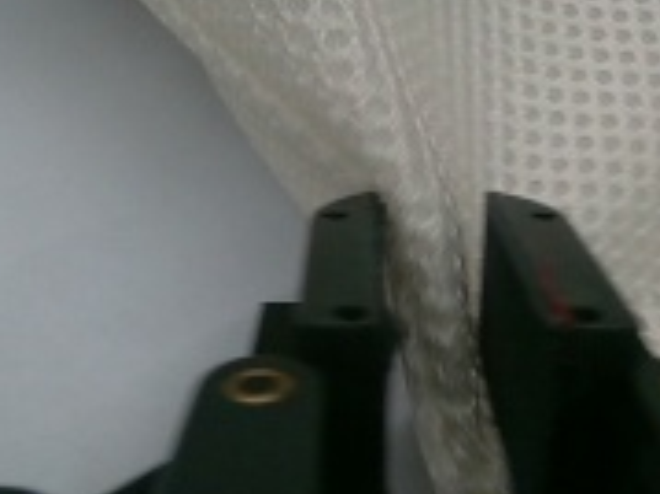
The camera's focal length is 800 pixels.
* **distance the point at <591, 134> to the point at <164, 444> (cm):** 9.6
* **the point at <591, 134> depth value (cm):** 15.2
* **straight-line distance the point at <1, 344> to the point at <610, 20> (cm):** 13.3
* **distance from camera to the point at <569, 119> (cm):** 15.3
* **the point at <610, 20> vs the point at <1, 344> farther:** point at <610, 20>
* **estimated 3D distance, the point at <145, 108> to the point at <82, 193> (cm):** 2.3
